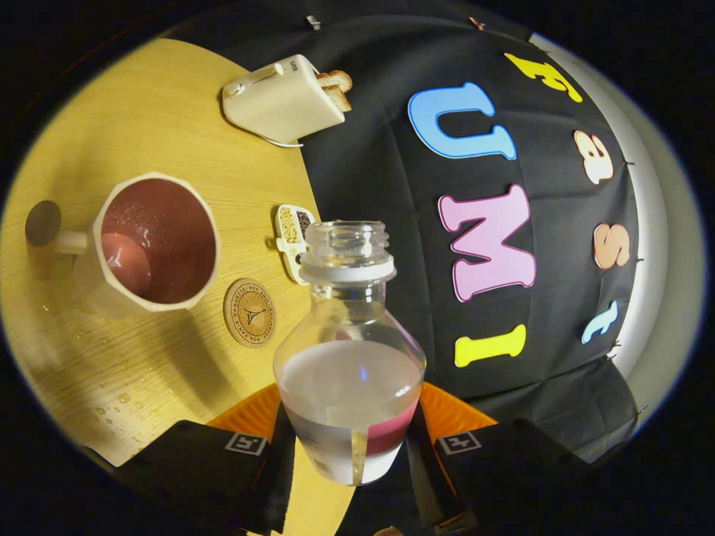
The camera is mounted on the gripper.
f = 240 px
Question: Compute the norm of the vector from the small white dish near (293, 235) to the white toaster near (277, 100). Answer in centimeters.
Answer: That's roughly 27 centimeters.

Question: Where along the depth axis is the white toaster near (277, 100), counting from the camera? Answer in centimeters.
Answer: It's about 27 centimeters away.

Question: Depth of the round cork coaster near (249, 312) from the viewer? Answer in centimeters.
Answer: Close to 26 centimeters.

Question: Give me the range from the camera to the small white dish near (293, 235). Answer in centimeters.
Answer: Estimated at 42 centimeters.

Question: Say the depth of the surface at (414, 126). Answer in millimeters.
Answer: That's 575 millimeters.

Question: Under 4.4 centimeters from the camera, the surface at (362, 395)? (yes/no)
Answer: no

